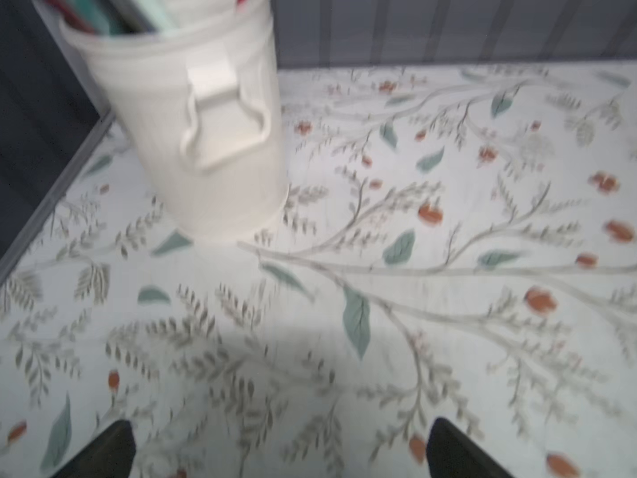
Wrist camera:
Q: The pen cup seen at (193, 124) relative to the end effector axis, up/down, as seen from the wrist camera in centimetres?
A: Estimate: 8.1 centimeters up.
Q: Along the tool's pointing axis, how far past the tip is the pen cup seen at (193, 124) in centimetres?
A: Looks like 7.7 centimeters.
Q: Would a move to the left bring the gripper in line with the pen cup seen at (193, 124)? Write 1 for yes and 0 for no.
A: 1
